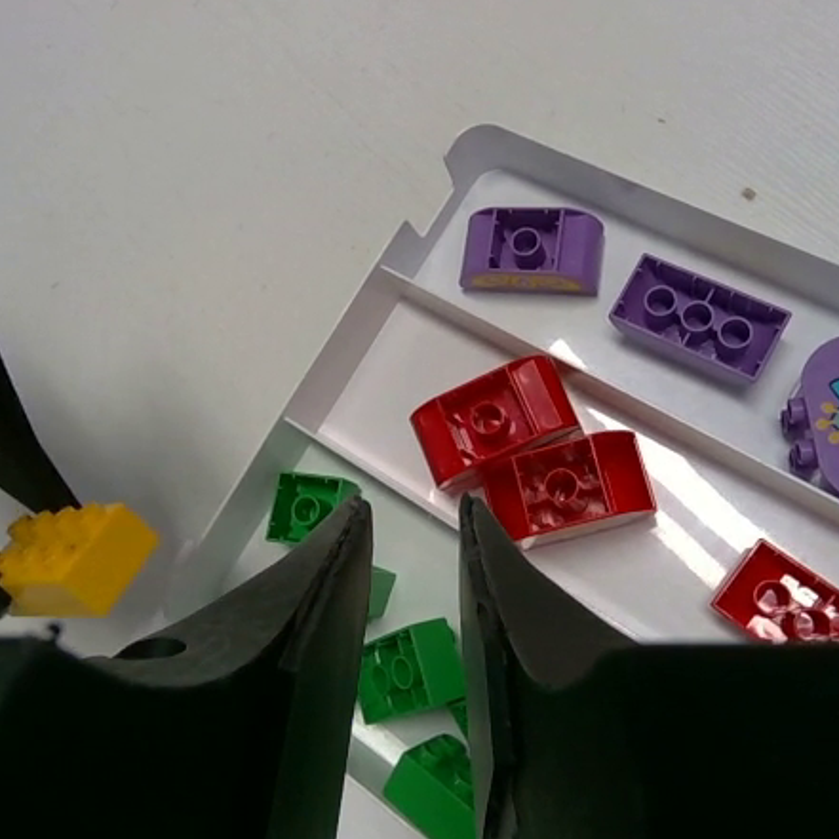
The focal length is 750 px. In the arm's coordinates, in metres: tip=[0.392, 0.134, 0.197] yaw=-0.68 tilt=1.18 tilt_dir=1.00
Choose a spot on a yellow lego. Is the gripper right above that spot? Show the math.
Yellow lego: pixel (71, 562)
Going straight down, the gripper lands at: (537, 582)
Gap right in the image ≈ -0.128 m
Gap up in the image ≈ -0.002 m
Image right, in the arm's axes = (cos(yaw), sin(yaw)) = (cos(-0.68), sin(-0.68)) = (0.778, -0.629)
Image up, in the arm's axes = (-sin(yaw), cos(yaw)) = (0.629, 0.778)
Move = gap right * image right + gap up * image up = -0.128 * (0.778, -0.629) + (-0.002) * (0.629, 0.778) = (-0.101, 0.079) m
New position = tip + move = (0.392, 0.134) + (-0.101, 0.079) = (0.291, 0.213) m
Distance to move = sqrt((-0.101)^2 + 0.079^2) = 0.128 m
Lined up (within 0.02 m)? 0.128 >= 0.02, so no
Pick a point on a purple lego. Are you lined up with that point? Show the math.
Purple lego: pixel (545, 250)
Going straight down, the gripper lands at: (537, 582)
Gap right in the image ≈ 0.010 m
Gap up in the image ≈ 0.145 m
Image right, in the arm's axes = (cos(yaw), sin(yaw)) = (cos(-0.68), sin(-0.68)) = (0.778, -0.629)
Image up, in the arm's axes = (-sin(yaw), cos(yaw)) = (0.629, 0.778)
Move = gap right * image right + gap up * image up = 0.010 * (0.778, -0.629) + 0.145 * (0.629, 0.778) = (0.099, 0.107) m
New position = tip + move = (0.392, 0.134) + (0.099, 0.107) = (0.491, 0.241) m
Distance to move = sqrt(0.099^2 + 0.107^2) = 0.146 m
Lined up (within 0.02 m)? 0.146 >= 0.02, so no
